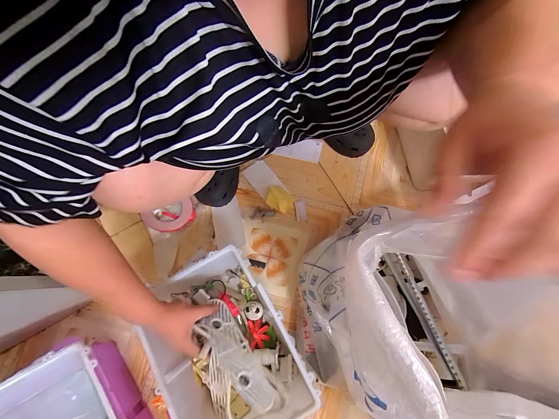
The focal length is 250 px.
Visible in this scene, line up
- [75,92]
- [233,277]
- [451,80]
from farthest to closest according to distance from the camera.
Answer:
[233,277], [451,80], [75,92]

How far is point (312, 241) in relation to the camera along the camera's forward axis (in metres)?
0.669

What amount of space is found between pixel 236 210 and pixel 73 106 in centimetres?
49.2

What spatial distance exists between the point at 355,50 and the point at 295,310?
0.544 m

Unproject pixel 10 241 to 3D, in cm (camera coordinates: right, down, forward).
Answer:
(-33.6, 4.0, 31.6)

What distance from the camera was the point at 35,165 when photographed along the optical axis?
21.6cm

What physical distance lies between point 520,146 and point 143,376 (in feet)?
2.502

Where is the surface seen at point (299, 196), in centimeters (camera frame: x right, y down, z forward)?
(5.6, -3.6, 69.8)

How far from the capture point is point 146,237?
2.256 ft

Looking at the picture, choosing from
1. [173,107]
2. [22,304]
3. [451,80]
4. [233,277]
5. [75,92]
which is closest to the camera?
[75,92]

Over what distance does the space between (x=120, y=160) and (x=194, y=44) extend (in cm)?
12.2

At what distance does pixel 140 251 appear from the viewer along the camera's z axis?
0.665 metres

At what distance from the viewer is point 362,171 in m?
0.715

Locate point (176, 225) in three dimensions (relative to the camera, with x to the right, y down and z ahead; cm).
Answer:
(-26.9, 4.3, 66.5)

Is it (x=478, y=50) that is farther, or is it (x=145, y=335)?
(x=145, y=335)

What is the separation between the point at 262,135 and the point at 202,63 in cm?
9.2

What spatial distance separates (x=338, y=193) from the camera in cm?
69.9

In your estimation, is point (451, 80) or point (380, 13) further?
point (451, 80)

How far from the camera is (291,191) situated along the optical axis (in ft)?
2.288

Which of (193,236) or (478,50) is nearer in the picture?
(478,50)

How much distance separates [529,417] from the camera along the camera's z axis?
0.565 ft

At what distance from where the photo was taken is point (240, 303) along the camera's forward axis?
2.019ft

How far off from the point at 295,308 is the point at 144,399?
0.395 metres
